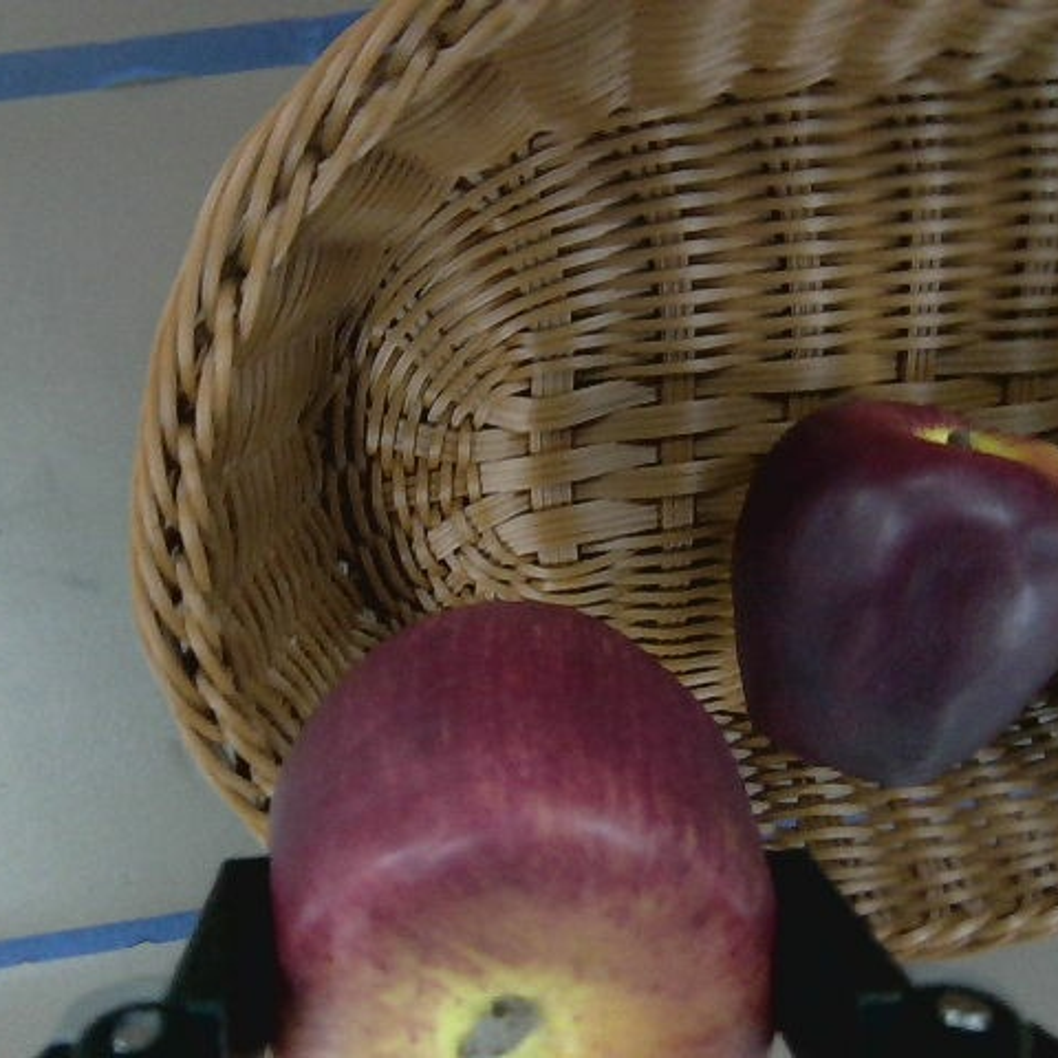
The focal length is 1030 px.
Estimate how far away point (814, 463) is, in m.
0.228
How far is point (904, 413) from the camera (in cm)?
23.4
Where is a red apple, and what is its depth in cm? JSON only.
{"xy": [516, 858], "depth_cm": 12.2}
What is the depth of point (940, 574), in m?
0.212
